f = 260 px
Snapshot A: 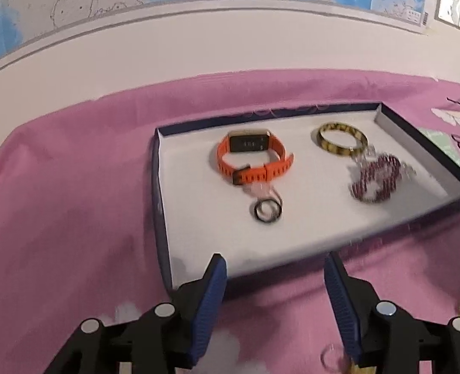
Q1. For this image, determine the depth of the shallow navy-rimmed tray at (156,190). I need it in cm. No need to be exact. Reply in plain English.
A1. Approximately 20 cm.

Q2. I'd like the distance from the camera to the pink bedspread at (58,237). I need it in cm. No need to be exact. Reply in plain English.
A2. Roughly 20 cm.

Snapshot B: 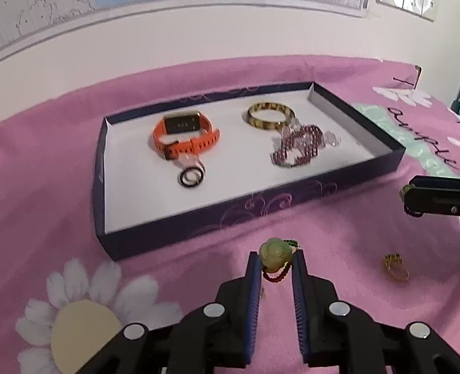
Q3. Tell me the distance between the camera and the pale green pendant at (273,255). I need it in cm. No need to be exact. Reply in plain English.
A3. Looks like 13 cm.

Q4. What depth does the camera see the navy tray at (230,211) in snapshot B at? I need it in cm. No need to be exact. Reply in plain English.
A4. Somewhere near 19 cm.

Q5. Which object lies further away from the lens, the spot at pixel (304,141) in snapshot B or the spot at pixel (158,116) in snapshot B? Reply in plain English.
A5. The spot at pixel (158,116) in snapshot B.

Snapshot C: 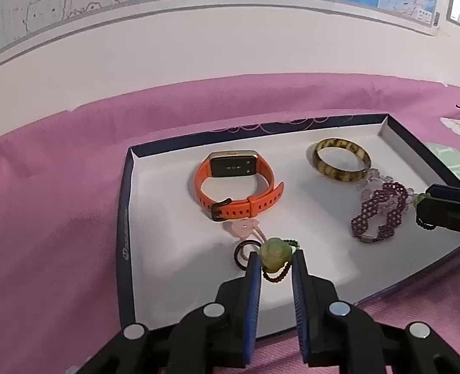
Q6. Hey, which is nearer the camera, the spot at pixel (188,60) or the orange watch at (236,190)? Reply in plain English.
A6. The orange watch at (236,190) is nearer.

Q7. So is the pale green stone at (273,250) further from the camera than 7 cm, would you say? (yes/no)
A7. Yes.

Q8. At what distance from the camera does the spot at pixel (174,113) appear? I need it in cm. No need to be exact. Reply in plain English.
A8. It's 31 cm away.

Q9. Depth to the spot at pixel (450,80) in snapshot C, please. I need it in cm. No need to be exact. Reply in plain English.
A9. I'd say 38 cm.

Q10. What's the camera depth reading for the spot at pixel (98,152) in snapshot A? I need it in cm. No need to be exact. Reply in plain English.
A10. Maybe 29 cm.

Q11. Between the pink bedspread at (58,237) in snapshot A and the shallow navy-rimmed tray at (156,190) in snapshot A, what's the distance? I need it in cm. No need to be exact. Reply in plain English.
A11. I get 11 cm.

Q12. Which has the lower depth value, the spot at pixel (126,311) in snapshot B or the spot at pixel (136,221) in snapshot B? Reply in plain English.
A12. Going with the spot at pixel (126,311) in snapshot B.

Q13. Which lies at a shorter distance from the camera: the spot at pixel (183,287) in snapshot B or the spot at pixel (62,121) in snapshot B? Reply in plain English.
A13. The spot at pixel (183,287) in snapshot B, it seems.

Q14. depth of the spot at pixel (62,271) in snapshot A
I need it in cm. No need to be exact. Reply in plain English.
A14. Somewhere near 18 cm.

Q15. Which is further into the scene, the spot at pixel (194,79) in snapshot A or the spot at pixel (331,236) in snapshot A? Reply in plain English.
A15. That would be the spot at pixel (194,79) in snapshot A.

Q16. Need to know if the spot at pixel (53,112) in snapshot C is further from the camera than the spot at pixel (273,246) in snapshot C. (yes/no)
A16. Yes.

